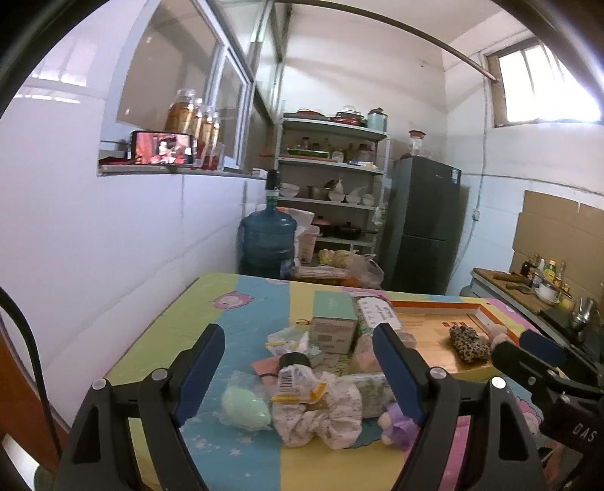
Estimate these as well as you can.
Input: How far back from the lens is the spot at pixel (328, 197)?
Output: Roughly 81.8 in.
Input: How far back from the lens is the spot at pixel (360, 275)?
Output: Roughly 46.9 in.
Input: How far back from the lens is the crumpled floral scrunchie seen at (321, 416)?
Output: Roughly 7.8 in.
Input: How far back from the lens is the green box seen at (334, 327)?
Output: Roughly 12.9 in.
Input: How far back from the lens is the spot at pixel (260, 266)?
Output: Roughly 44.1 in.
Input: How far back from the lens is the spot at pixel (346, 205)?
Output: Roughly 79.3 in.
